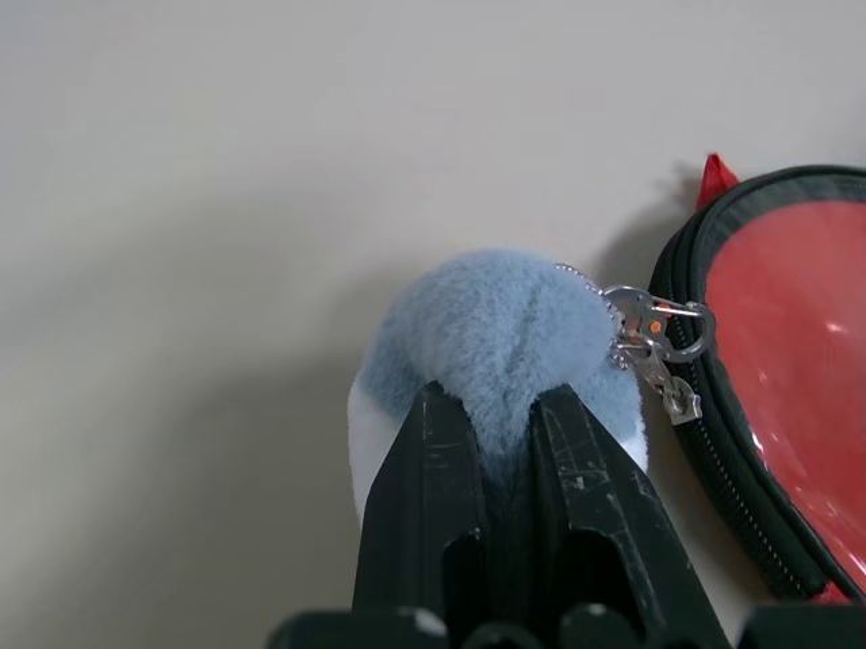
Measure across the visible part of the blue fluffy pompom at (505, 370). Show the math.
Actual size ≈ 5.0 cm
Edge pixels: (348, 401), (610, 351)
Apparent size = √((610 - 348)² + (401 - 351)²) = 267 px
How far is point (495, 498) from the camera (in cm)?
7.4
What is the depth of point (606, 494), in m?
0.06
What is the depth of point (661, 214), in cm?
18.6
